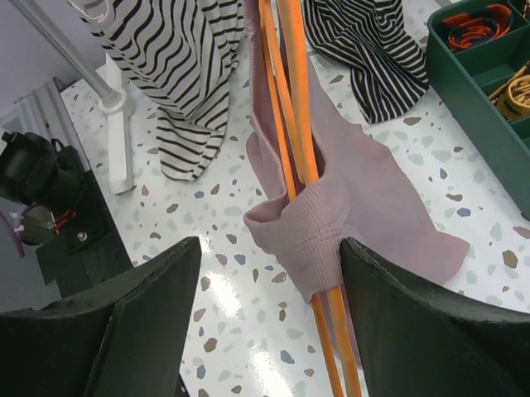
lateral offset of the tray at x=464, y=108 from the gripper fingers (inches)? Round it. Spell it out.
right: ten inches
Camera-to-tray at x=464, y=108 range (inches)? Round it. Spell it out.
sixteen inches
